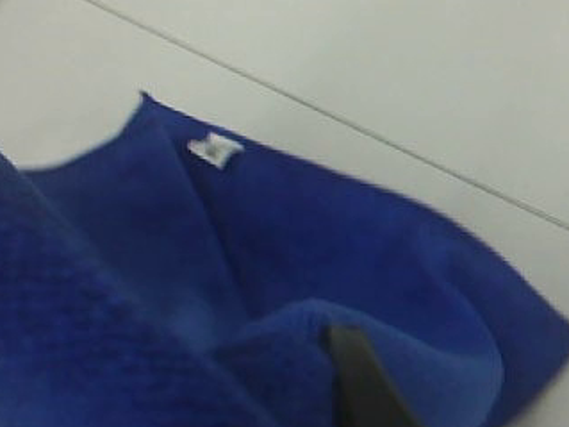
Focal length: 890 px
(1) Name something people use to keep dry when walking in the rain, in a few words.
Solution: An umbrella
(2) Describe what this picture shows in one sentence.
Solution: A rumpled blue cloth with a small white tag lies on a white surface crossed by a thin dark line, with a dark gripper part at the bottom.
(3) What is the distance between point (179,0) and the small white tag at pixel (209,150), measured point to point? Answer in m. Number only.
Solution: 0.127
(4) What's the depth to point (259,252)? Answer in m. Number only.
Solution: 0.553
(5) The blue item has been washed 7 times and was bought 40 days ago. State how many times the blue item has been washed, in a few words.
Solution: 7 times
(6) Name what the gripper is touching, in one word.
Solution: Cloth
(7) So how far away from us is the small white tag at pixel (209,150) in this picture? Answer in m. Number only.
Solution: 0.580
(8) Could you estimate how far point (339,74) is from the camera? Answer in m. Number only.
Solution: 0.609
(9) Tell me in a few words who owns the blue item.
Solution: Can't tell from the photo
